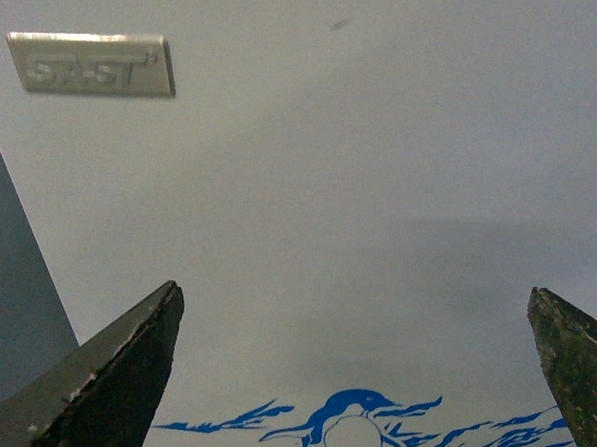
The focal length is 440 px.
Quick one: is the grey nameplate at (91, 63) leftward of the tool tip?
Yep
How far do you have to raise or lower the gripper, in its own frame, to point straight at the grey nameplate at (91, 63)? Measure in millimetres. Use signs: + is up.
30
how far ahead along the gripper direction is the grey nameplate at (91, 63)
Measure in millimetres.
117
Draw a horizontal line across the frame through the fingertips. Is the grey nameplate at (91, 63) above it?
Yep
